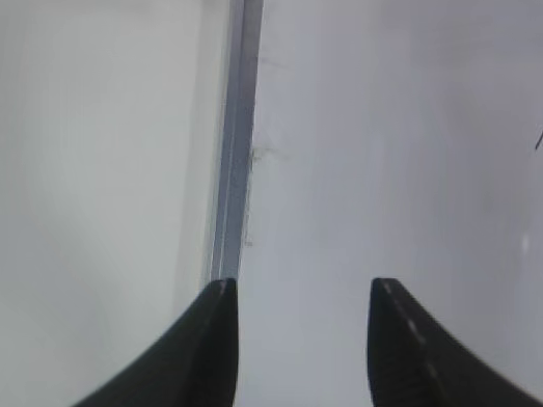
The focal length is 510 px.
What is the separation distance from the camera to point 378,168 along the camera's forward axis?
313mm

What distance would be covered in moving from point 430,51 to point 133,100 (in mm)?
187

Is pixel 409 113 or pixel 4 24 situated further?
pixel 409 113

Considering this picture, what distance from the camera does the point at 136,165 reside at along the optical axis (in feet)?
0.919

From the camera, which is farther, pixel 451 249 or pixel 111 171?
pixel 451 249

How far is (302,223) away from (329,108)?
71 millimetres

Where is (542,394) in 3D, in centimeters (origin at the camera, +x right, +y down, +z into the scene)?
(18.2, 12.8, 34.4)

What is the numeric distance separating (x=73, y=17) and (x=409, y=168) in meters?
0.211

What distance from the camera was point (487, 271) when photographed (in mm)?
332

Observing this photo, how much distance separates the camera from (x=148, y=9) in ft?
0.926

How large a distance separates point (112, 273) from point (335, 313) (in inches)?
5.03

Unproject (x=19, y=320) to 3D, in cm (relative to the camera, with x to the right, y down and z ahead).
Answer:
(-12.5, 5.8, 26.6)

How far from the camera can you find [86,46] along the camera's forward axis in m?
0.274

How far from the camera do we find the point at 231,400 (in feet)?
0.365

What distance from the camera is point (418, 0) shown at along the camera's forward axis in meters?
0.319

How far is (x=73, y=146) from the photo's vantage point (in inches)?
10.72

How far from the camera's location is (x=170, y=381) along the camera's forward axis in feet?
0.257

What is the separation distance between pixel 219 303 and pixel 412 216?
237 mm

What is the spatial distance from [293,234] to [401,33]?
5.68 inches

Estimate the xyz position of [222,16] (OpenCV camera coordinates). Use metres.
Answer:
(-0.028, -0.107, 0.291)

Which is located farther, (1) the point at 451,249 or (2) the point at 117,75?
(1) the point at 451,249
